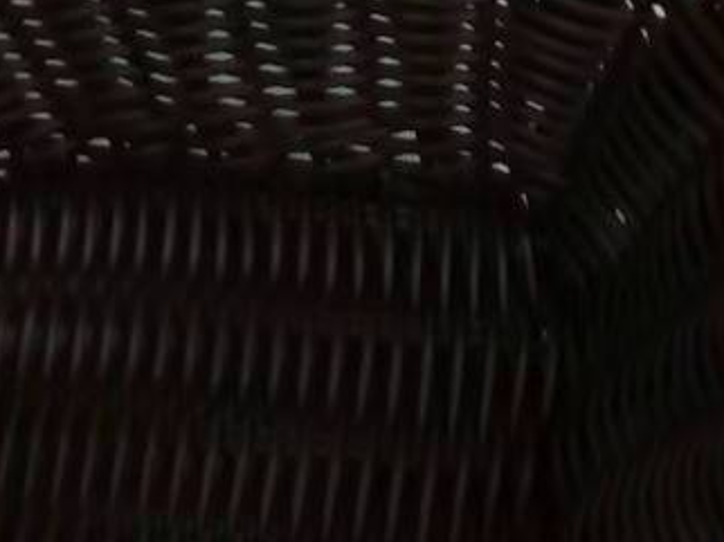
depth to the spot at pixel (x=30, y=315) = 27.3 cm
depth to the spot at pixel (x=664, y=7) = 21.3 cm
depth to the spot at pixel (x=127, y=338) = 27.1 cm
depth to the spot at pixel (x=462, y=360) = 26.5 cm
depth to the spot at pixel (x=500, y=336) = 26.6 cm
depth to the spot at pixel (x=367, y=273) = 27.3 cm
